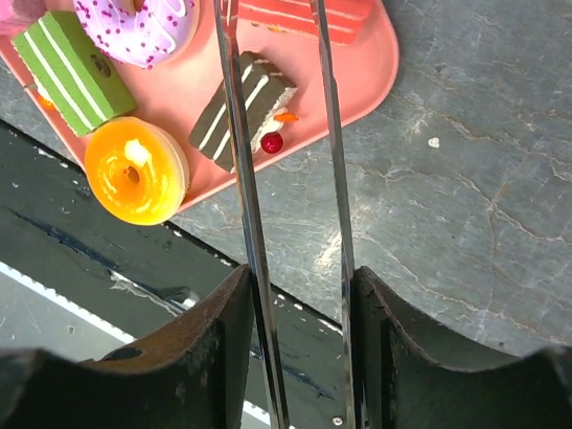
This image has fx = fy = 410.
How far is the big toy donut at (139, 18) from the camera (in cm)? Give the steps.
Real size ≈ 6.2 cm
Edge pixels: (81, 21), (197, 21)
Size in pixels = 197 - 81 = 116 px
Distance = focal length × real size / size in pixels = 410 × 6.2 / 116 = 21.9 cm
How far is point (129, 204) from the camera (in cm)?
26.6
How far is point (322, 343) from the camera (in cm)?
32.6
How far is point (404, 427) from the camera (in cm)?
6.8
